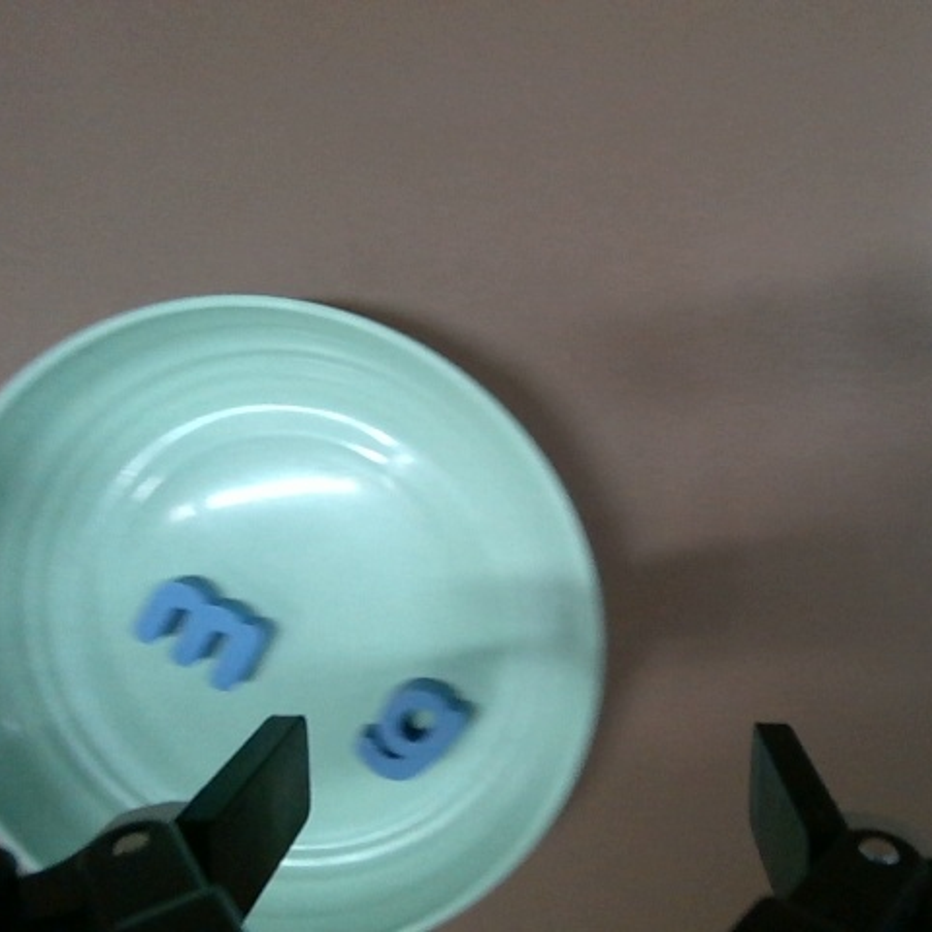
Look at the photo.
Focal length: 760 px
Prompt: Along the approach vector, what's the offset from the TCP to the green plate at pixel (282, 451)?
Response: 7.4 cm along the approach axis.

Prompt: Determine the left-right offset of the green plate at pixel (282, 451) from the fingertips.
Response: 8.2 cm left, roughly.

